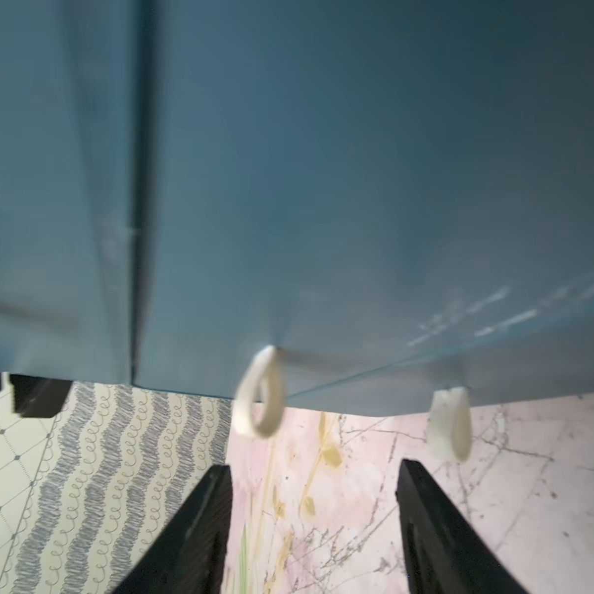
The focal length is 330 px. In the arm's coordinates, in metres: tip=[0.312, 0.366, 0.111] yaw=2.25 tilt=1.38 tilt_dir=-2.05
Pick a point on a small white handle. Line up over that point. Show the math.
Small white handle: at (261, 380)
Spot straight below the gripper: (535, 505)
Error right in the picture ~ 0.011 m, after correcting for the viewing angle (in raw pixels, the point is left of the landing spot)
Error up in the picture ~ 0.020 m
Picture right, in the arm's axes = (cos(yaw), sin(yaw)) = (cos(2.25), sin(2.25)) = (-0.628, 0.778)
Picture up, in the arm's axes = (-sin(yaw), cos(yaw)) = (-0.778, -0.628)
Move = error right * picture right + error up * picture up = 0.011 * (-0.628, 0.778) + 0.020 * (-0.778, -0.628) = (-0.022, -0.004) m
Target = tip + move = (0.312, 0.366) + (-0.022, -0.004) = (0.290, 0.362) m
Length of the move = sqrt((-0.022)**2 + (-0.004)**2) = 0.022 m
Lined up before the move (within 0.02 m)? 0.022 >= 0.02, so no
